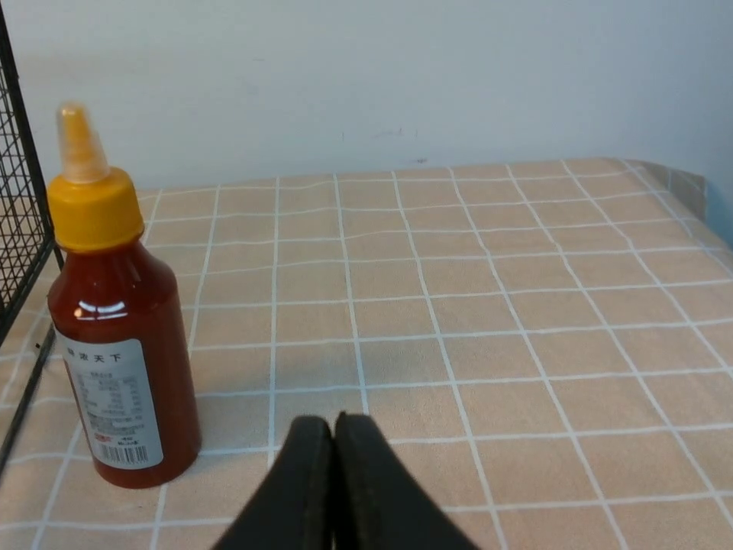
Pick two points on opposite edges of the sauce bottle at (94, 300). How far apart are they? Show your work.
Physical span: about 5.0 cm
Edges: (49, 313), (175, 277)
Span in pixels = sqrt((175 - 49)^2 + (313 - 277)^2) = 131 px
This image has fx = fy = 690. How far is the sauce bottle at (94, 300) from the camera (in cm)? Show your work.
Distance = focal length * physical span / span in pixels = 690 * 5.0 / 131 = 26.3 cm
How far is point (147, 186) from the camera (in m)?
0.600
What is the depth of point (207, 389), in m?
0.362
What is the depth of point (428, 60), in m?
0.547
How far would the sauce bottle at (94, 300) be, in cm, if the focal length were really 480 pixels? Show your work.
Distance = focal length * physical span / span in pixels = 480 * 5.0 / 131 = 18.3 cm
